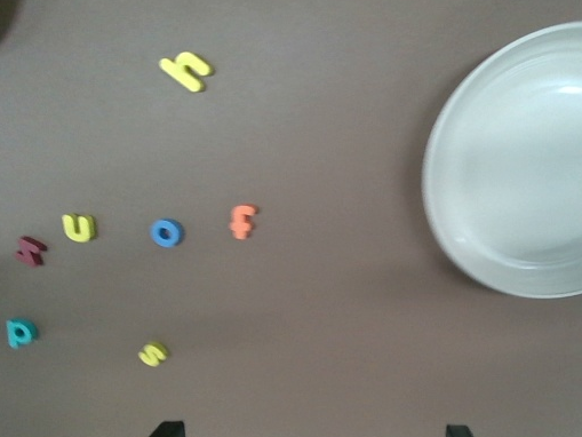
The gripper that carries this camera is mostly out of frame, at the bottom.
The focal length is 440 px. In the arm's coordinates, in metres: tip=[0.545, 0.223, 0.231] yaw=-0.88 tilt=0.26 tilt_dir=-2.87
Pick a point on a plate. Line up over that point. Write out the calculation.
Plate: pixel (567, 156)
Where the gripper would land: (361, 247)
Error right in the image: about 0.158 m
Error up in the image: about 0.078 m
Image right, in the arm's axes = (cos(yaw), sin(yaw)) = (cos(-0.88), sin(-0.88)) = (0.637, -0.771)
Image up, in the arm's axes = (-sin(yaw), cos(yaw)) = (0.771, 0.637)
Move = error right * image right + error up * image up = 0.158 * (0.637, -0.771) + 0.078 * (0.771, 0.637) = (0.161, -0.072) m
New position = tip + move = (0.545, 0.223) + (0.161, -0.072) = (0.706, 0.151) m
Distance to move = sqrt(0.161^2 + (-0.072)^2) = 0.176 m
Lined up to begin with (within 0.02 m)? 0.176 >= 0.02, so no
